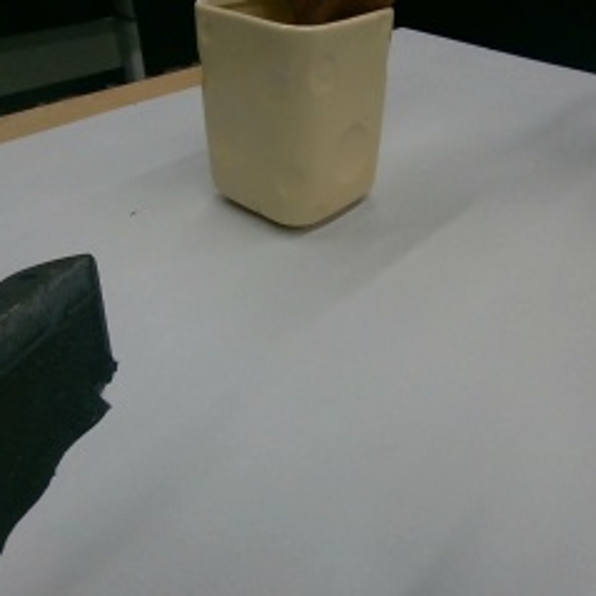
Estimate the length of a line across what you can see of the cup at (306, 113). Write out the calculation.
Physical size ≈ 9.6 cm
Opposite edges: (206, 104), (379, 121)
Size in pixels = √((379 − 206)² + (121 − 104)²) = 174 px
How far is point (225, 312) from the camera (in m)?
0.255
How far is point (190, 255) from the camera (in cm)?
29.1
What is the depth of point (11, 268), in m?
0.274
